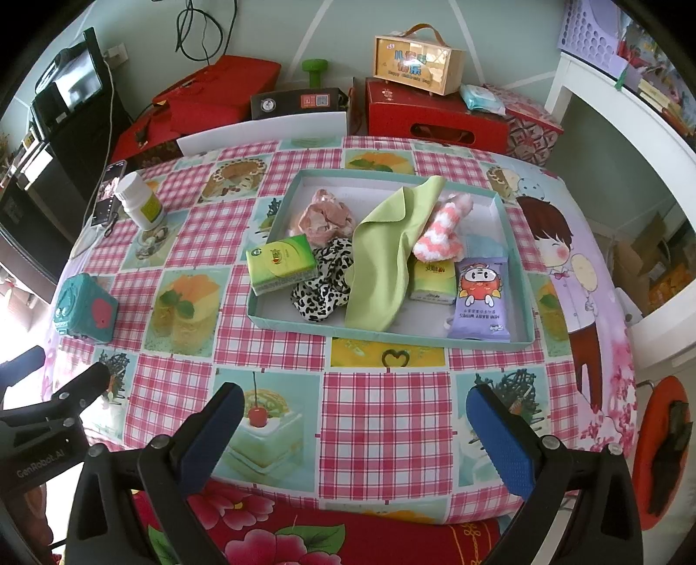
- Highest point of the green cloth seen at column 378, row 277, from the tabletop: 80 mm
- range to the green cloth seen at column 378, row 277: 262 mm
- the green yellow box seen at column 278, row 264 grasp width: 61 mm
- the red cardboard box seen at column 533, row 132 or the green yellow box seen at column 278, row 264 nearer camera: the green yellow box
